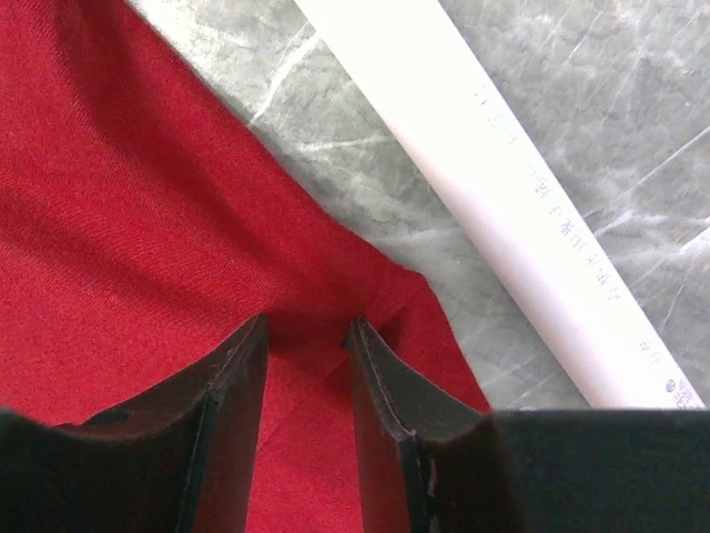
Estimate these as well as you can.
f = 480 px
point x=576, y=148 camera depth (m): 0.137
point x=352, y=166 depth (from camera) (m): 0.138
direct distance point x=87, y=124–point x=678, y=373 (m): 0.175
point x=659, y=64 camera distance (m): 0.130
distance camera to point x=298, y=318 (m): 0.151
